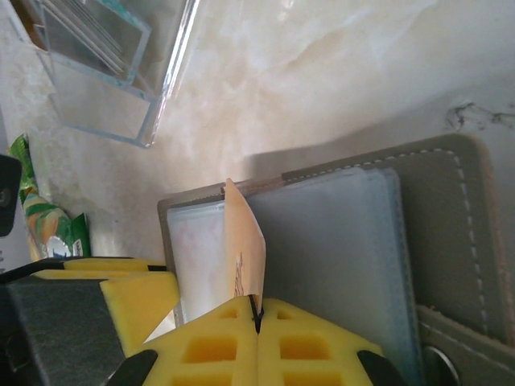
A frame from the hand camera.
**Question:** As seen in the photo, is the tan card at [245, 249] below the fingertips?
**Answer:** No.

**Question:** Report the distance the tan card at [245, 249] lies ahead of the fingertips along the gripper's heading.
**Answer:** Close to 17 millimeters.

